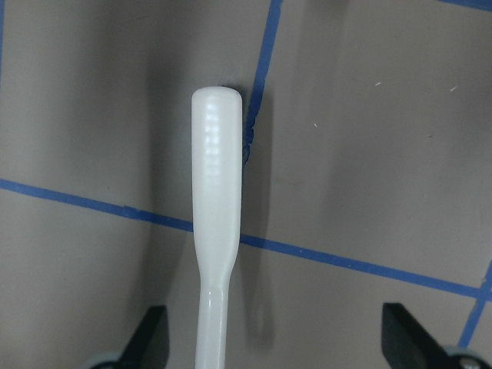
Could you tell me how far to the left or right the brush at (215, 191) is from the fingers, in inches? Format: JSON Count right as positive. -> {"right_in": -1.4}
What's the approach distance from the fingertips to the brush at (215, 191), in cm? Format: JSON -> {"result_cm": 11.2}
